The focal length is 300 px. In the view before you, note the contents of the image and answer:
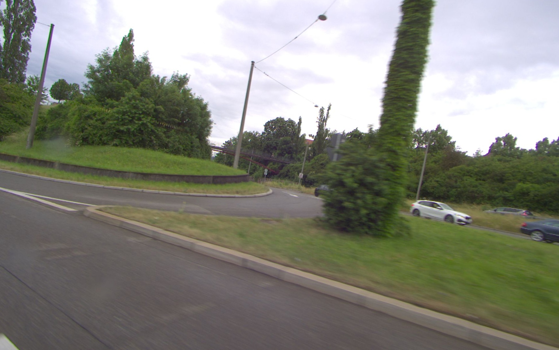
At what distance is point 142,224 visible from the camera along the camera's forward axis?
7.06 m

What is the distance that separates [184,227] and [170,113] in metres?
23.4

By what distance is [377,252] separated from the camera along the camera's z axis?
280 inches

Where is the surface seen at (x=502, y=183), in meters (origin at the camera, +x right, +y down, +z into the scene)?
(32.16, 1.18, 43.42)

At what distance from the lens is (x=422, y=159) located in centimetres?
6033

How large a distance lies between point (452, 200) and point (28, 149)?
51482 millimetres

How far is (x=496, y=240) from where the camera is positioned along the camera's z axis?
11.0 metres

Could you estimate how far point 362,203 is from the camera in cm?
867

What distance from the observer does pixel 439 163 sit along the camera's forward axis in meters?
56.3

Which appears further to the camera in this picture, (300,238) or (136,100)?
(136,100)

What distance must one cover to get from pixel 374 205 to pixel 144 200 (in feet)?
32.4

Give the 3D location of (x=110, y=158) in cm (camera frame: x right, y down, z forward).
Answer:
(-1217, -114, 2145)

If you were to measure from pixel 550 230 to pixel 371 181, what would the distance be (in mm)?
15146

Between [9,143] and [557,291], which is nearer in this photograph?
[557,291]

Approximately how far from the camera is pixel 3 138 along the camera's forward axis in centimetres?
2880

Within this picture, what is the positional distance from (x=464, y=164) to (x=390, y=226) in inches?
2012

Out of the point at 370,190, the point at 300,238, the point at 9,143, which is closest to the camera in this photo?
the point at 300,238

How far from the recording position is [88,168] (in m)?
18.6

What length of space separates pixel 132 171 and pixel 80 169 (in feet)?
10.4

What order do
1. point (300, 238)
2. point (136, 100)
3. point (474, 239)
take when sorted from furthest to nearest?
point (136, 100)
point (474, 239)
point (300, 238)

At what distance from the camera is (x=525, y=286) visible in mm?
5509

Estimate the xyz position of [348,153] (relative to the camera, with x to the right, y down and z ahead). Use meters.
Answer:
(2.27, -0.68, 9.83)

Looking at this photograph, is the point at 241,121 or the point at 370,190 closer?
the point at 370,190
